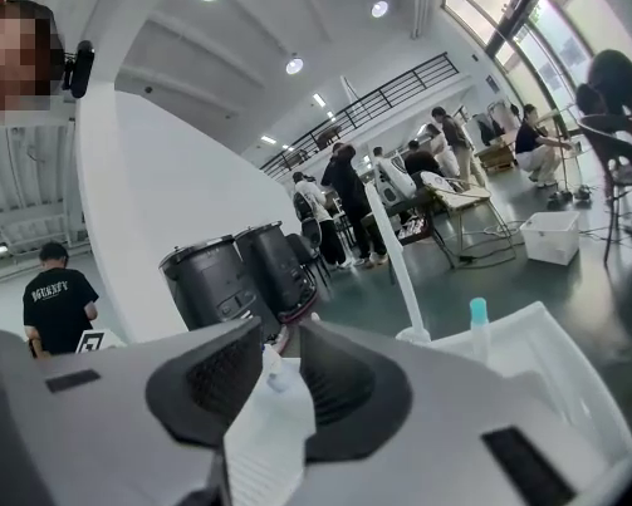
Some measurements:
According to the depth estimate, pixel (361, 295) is 6 feet from the camera.
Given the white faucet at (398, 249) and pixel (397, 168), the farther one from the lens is pixel (397, 168).
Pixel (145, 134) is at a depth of 5 feet.
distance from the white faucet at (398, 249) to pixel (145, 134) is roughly 9 feet
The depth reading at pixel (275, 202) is 12 feet.
